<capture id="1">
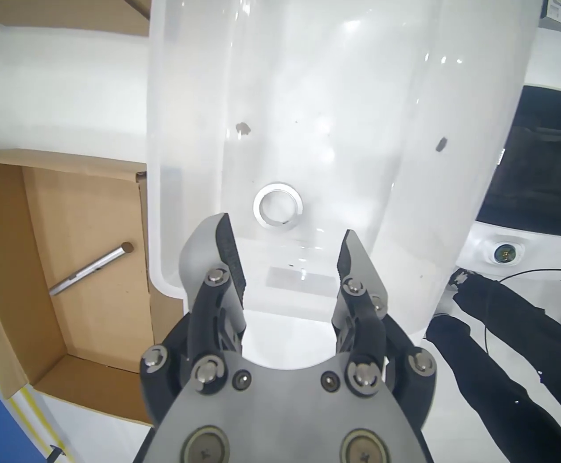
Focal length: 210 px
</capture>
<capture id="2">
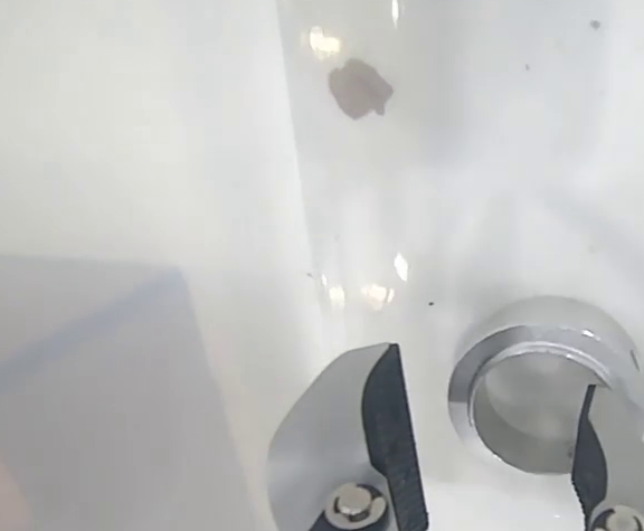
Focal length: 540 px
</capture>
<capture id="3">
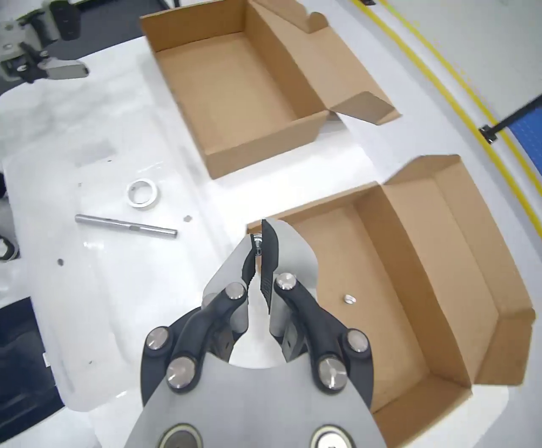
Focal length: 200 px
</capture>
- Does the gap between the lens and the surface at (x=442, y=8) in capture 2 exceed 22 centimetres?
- no
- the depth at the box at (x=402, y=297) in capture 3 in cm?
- 32.0 centimetres
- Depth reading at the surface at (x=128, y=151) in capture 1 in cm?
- 21.5 centimetres
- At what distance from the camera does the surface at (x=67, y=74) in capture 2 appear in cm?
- 16.6 centimetres
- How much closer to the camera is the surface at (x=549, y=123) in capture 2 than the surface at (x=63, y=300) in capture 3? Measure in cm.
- 15.8 centimetres
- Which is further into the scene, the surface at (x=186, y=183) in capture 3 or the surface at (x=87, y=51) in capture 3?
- the surface at (x=87, y=51) in capture 3
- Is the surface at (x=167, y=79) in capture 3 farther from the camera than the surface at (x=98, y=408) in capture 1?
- yes
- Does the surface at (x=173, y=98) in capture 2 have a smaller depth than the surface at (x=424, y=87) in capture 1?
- yes
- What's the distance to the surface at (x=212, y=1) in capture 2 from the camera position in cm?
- 14.1 centimetres
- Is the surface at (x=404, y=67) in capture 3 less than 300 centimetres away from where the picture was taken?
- yes
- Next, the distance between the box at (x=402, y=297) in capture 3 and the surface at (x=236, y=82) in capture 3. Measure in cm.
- 50.0 centimetres
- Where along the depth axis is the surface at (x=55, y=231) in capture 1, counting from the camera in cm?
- 23.9 centimetres
